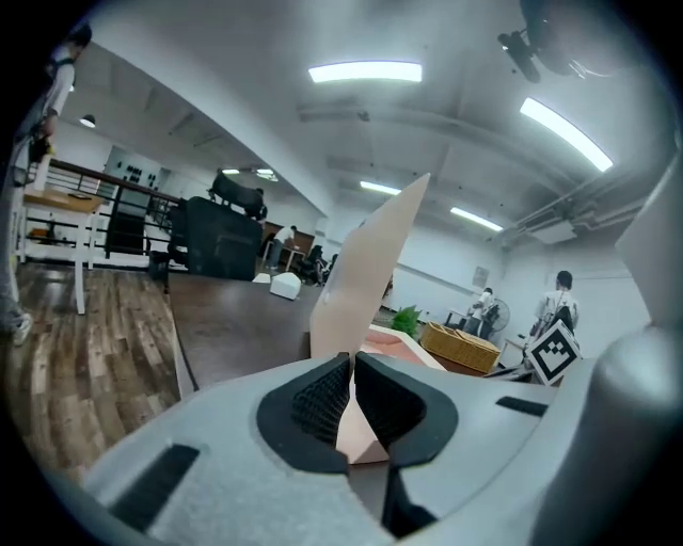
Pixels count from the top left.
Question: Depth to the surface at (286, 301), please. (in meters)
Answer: 0.521 m

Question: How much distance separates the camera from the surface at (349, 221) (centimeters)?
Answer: 489.3 cm

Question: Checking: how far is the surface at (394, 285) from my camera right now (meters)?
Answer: 4.619 m

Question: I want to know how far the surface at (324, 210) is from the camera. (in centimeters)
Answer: 462.1 cm

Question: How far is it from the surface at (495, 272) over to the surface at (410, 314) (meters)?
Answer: 5.189 m

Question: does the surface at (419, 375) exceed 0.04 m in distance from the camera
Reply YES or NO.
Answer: YES

